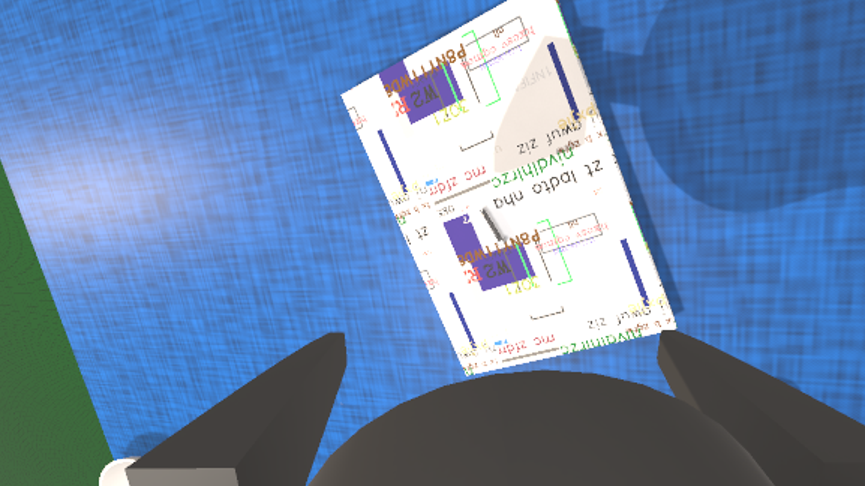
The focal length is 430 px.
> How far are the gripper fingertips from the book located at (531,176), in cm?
It measures 10.6 cm.
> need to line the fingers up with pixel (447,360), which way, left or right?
I'm going with left.
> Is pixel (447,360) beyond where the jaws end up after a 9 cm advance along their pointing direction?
yes
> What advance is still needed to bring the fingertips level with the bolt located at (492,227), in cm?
Roughly 9.9 cm ahead of the tips.
